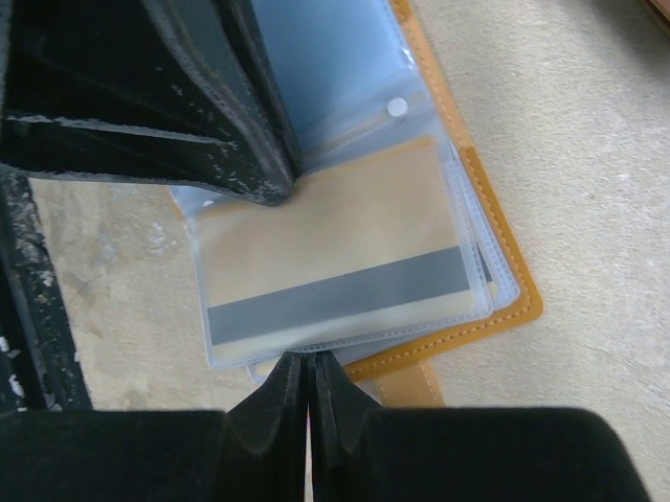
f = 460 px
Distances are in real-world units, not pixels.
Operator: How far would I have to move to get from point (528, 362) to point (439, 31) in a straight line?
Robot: 11.0 cm
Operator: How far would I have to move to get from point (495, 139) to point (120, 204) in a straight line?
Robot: 13.8 cm
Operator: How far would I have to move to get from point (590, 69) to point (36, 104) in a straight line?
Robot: 14.4 cm
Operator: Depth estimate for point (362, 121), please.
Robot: 14.2 cm
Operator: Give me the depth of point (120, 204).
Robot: 17.4 cm
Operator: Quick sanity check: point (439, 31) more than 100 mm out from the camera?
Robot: yes
